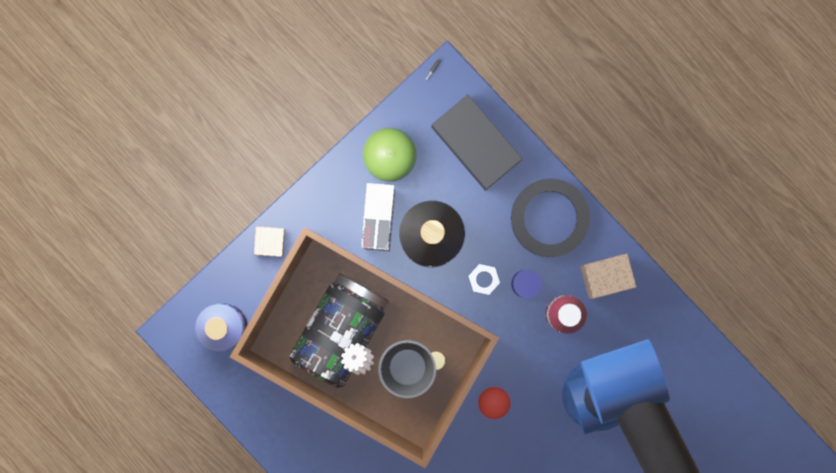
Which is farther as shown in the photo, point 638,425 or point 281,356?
point 281,356

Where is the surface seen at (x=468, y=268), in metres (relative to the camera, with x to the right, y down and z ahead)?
(0.073, 0.046, 3.279)

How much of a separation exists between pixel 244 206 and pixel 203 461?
438mm

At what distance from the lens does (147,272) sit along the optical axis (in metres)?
3.887

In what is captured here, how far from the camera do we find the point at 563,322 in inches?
123.64

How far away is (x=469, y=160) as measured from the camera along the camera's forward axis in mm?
3216

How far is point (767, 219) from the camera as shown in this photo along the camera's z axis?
12.758 feet

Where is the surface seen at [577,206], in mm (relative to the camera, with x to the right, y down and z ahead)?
(226, -43, 3257)

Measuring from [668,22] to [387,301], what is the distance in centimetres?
94.0

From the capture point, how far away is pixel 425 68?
3.285 m

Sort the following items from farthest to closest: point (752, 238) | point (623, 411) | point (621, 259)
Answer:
1. point (752, 238)
2. point (621, 259)
3. point (623, 411)

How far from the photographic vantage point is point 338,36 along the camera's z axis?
389.5 cm

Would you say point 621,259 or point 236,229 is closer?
point 621,259

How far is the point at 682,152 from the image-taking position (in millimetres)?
3891

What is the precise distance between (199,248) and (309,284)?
25.62 inches

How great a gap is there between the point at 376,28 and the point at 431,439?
983mm

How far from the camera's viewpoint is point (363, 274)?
128.97 inches

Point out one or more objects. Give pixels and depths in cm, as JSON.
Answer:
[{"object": "bottle", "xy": [432, 234], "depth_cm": 296.9}, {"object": "box", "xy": [607, 276], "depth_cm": 318.4}]
